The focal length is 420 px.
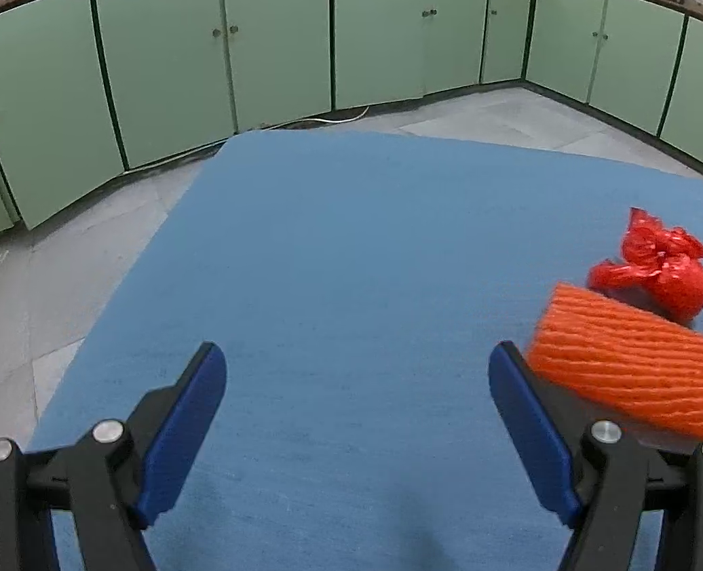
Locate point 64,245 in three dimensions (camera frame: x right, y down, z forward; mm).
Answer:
(-940, -107, 1126)

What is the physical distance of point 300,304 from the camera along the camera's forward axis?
0.238 m

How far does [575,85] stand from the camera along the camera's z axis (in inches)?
76.34

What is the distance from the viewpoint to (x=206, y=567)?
5.18 inches

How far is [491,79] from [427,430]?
238.6 cm

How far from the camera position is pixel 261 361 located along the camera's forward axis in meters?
0.209

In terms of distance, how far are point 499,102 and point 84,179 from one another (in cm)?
201.6

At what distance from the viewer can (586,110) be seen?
6.425 feet

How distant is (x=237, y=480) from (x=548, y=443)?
13.3 cm

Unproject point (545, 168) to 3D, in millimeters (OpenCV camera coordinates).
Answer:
(189, -110, 363)

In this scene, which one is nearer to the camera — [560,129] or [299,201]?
[299,201]

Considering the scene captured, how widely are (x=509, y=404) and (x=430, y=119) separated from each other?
6.118 feet

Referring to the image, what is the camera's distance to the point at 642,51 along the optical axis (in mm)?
1485

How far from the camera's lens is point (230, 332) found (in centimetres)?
22.2

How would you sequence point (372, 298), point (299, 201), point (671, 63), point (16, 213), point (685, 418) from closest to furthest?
point (685, 418), point (372, 298), point (299, 201), point (16, 213), point (671, 63)

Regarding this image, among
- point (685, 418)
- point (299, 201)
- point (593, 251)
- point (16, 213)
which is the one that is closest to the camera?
point (685, 418)

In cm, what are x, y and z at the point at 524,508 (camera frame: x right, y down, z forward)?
(7.2, 9.7, 14.9)

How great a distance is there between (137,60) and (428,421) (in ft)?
4.607

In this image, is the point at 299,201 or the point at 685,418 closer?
the point at 685,418

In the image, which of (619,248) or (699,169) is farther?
(699,169)

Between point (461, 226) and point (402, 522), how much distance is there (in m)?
0.209

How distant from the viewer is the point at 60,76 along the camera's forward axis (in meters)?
0.935

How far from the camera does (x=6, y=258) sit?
3.527 feet
